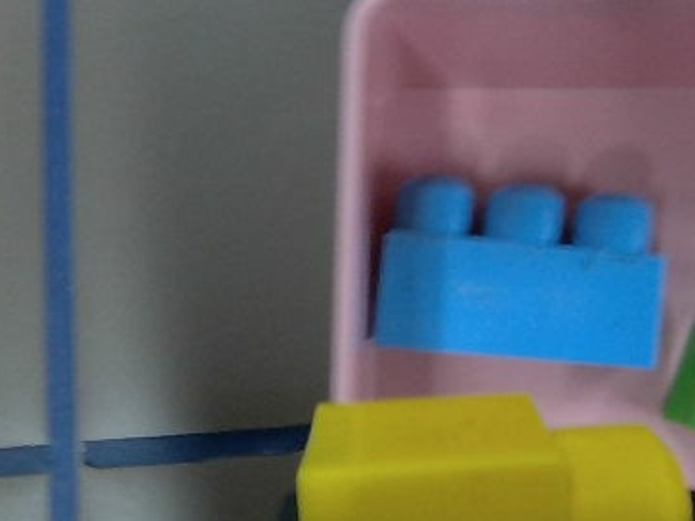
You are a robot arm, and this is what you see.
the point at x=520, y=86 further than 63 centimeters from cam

no

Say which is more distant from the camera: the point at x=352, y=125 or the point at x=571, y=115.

The point at x=571, y=115 is the farther one.

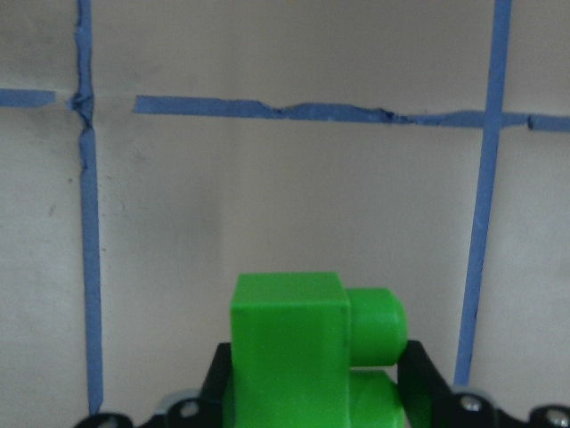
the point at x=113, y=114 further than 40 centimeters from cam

no

